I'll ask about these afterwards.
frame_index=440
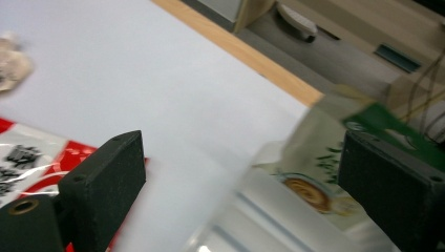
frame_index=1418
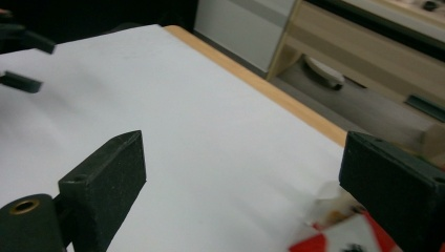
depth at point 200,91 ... 0.517 m
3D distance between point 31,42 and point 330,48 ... 1.425 m
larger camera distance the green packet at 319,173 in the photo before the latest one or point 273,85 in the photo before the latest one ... point 273,85 in the photo before the latest one
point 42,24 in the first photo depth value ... 0.362 m
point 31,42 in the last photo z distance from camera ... 0.360 m
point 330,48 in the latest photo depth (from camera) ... 1.367 m
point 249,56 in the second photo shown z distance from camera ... 1.726 m
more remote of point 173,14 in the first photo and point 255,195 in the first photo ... point 173,14 in the first photo
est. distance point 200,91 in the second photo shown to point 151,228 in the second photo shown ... 0.308 m
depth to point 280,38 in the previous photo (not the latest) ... 1.695 m
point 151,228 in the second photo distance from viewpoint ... 0.296 m
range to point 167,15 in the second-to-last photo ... 0.463 m
